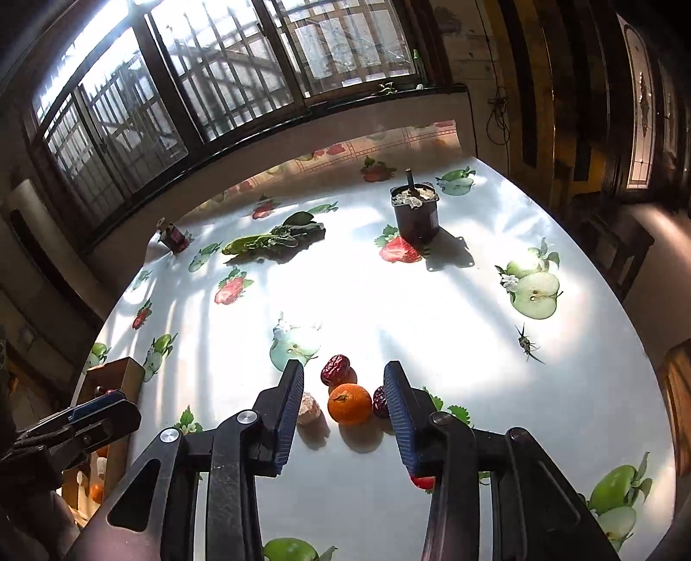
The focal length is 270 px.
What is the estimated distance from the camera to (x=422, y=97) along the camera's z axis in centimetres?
87.1

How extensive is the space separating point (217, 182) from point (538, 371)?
139.8 cm

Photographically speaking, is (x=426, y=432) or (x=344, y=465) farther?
(x=344, y=465)

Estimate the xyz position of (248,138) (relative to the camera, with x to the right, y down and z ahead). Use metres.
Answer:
(-0.426, -0.737, 1.009)

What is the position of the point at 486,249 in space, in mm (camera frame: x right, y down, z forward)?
(177, -60, 286)

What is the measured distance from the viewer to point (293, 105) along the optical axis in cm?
100.7

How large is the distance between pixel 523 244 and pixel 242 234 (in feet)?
1.635

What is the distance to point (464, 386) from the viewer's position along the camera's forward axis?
0.636ft

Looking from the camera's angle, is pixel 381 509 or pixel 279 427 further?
pixel 381 509

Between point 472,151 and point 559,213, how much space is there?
530 mm

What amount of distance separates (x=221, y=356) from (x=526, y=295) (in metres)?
0.353

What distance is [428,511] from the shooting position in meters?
0.136

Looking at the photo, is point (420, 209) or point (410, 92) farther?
point (410, 92)

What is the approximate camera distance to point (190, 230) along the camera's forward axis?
25.26 inches

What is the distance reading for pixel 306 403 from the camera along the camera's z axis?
8.20 inches

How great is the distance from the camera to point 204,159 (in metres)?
1.091

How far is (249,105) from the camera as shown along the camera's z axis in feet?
3.288
